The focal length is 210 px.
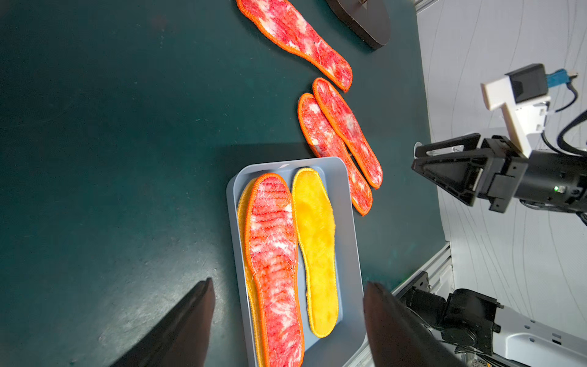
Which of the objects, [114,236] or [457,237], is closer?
[114,236]

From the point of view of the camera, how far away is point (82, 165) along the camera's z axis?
0.172 m

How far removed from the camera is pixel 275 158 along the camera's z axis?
11.33 inches

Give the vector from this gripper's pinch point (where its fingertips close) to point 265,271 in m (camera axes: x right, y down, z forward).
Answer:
(-0.029, 0.050, 0.140)

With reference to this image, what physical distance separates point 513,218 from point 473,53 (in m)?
0.435

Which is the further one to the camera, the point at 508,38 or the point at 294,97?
the point at 508,38

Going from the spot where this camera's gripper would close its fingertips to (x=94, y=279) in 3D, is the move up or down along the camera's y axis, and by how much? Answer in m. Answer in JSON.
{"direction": "down", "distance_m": 0.030}

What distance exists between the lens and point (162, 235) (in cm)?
20.2

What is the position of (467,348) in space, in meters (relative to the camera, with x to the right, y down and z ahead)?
(0.311, 0.280, 0.360)

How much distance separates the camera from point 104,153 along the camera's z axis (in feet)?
0.594

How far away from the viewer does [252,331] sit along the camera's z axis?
235 millimetres

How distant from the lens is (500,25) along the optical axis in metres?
0.531

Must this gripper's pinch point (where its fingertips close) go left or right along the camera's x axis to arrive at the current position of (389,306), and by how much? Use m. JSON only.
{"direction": "right", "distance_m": 0.036}

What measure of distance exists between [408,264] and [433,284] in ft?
0.518

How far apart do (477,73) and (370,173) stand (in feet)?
1.564

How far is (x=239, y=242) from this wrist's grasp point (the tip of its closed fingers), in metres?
0.147

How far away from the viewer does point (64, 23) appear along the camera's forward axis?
6.77 inches

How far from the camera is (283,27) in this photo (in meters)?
0.303

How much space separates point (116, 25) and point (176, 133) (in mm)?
103

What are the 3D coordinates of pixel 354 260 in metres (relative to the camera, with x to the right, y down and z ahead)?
(0.098, 0.118, 0.315)

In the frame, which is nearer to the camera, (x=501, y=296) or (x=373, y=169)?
(x=373, y=169)

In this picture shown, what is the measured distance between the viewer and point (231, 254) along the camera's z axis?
242mm

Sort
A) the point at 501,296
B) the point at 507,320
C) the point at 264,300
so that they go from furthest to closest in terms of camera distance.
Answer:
the point at 501,296
the point at 507,320
the point at 264,300

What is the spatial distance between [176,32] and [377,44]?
409mm

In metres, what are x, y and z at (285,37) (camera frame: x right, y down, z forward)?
(-0.007, -0.193, 0.303)

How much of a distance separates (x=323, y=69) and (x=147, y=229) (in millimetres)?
332

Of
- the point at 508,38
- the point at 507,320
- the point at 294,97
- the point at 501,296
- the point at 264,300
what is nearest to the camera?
the point at 264,300
